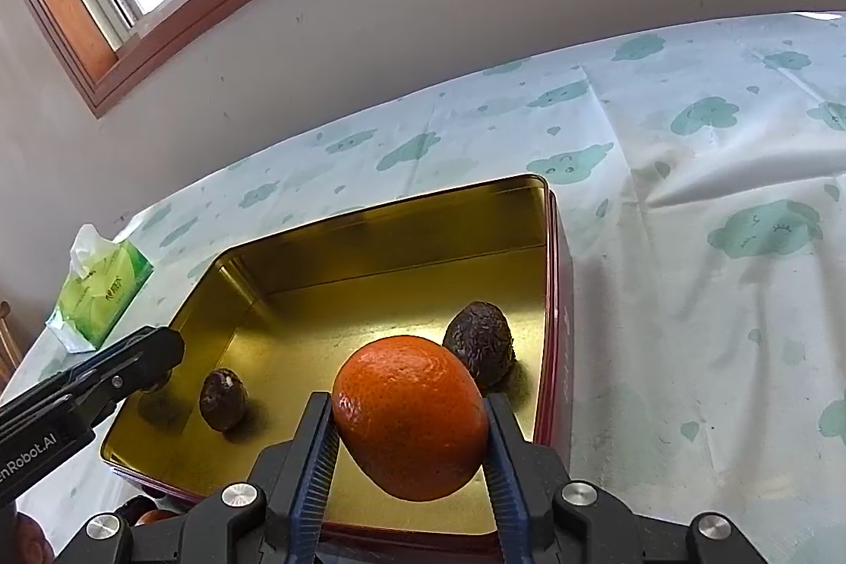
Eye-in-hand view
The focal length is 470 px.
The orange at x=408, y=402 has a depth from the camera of 9.8 centimeters.
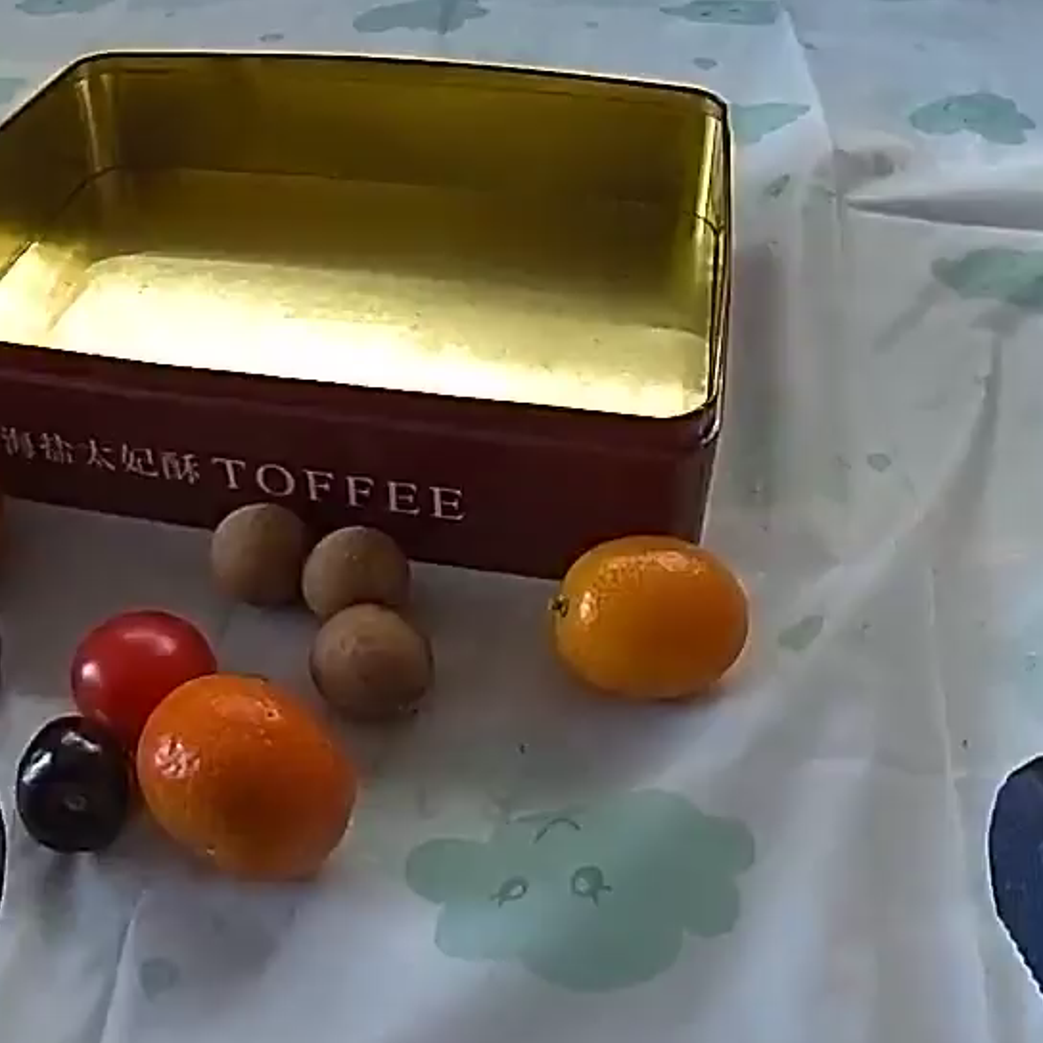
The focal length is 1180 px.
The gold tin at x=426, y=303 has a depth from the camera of 36.8 centimeters.
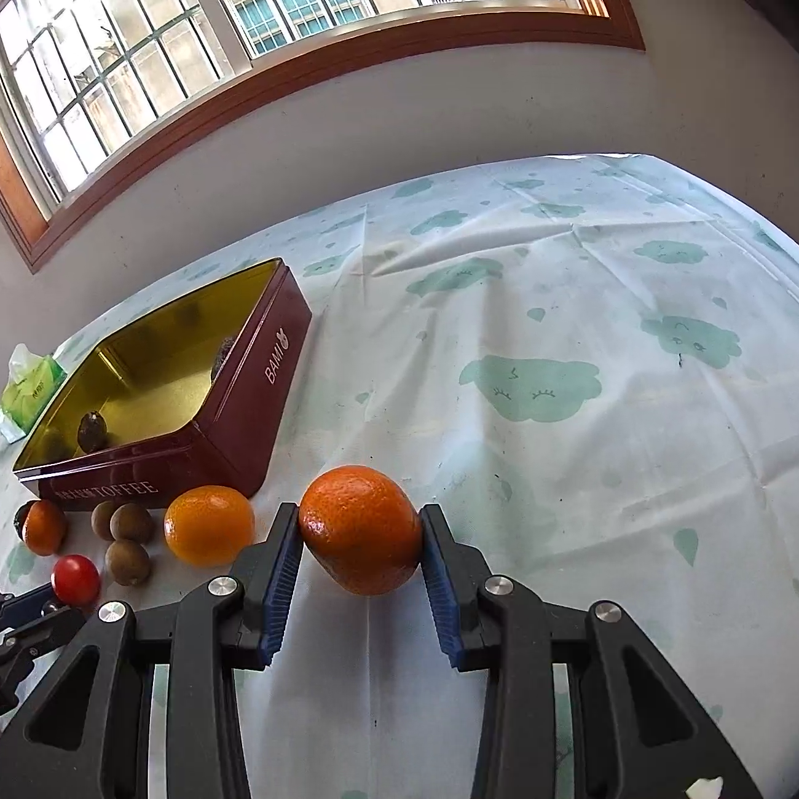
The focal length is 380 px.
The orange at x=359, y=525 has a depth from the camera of 9.7 centimeters.
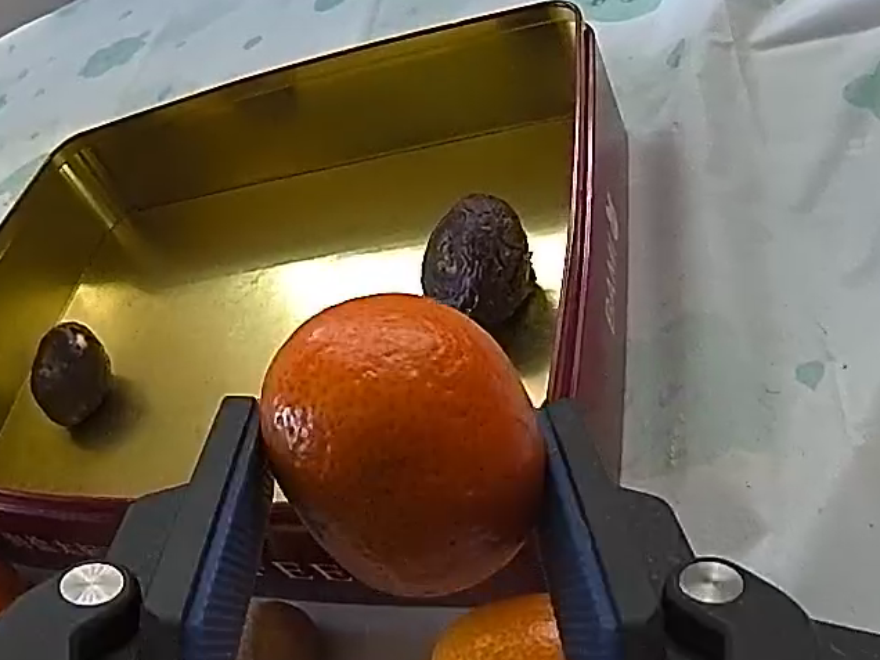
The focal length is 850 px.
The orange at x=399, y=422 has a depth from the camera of 9.8 centimeters.
